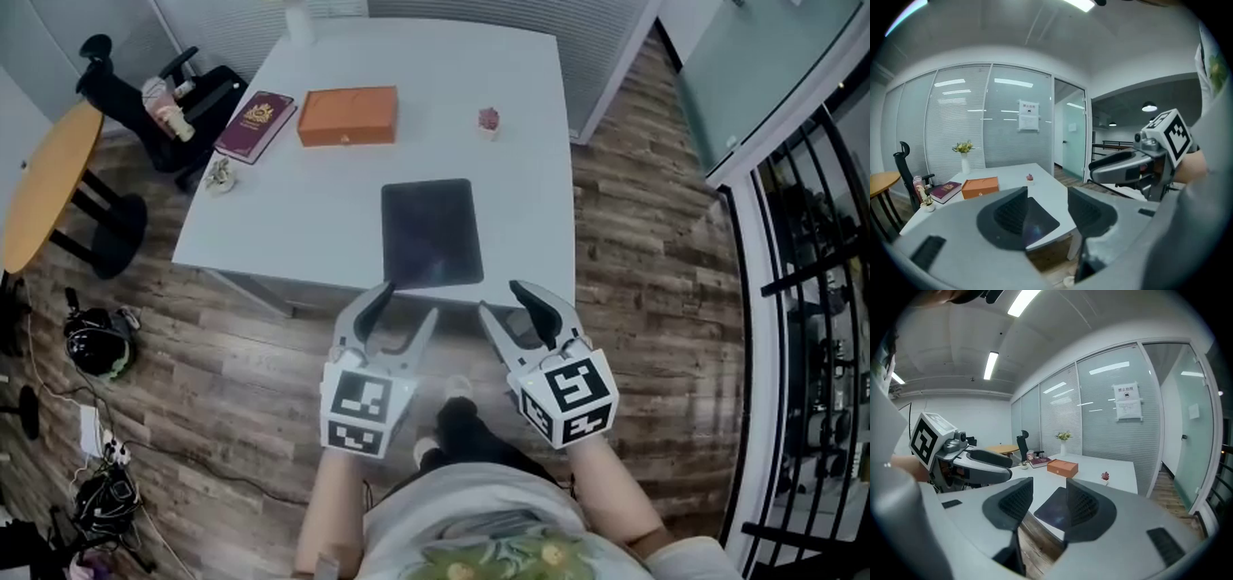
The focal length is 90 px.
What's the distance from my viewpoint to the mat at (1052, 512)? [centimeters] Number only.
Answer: 30.7
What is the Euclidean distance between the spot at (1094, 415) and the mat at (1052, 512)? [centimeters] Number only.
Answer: 126.2
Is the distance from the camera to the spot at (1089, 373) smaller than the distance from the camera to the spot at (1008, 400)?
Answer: Yes
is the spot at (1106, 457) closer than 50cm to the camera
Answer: No
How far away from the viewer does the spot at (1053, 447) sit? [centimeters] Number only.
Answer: 181.6
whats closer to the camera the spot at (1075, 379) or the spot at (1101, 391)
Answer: spot at (1101, 391)
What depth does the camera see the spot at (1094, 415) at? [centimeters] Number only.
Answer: 117.1
